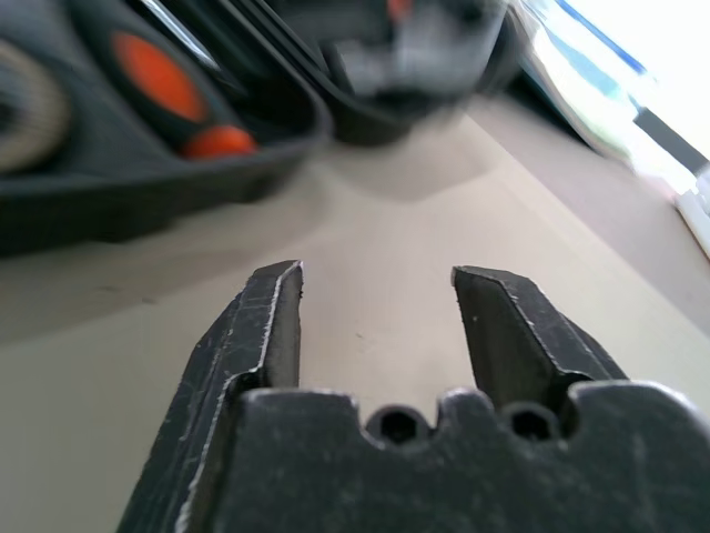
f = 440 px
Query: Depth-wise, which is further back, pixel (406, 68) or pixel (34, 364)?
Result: Pixel (406, 68).
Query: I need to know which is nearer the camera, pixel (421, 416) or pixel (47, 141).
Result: Pixel (421, 416).
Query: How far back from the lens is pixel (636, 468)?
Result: 5.2 cm.
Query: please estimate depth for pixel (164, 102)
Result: 12.3 cm.
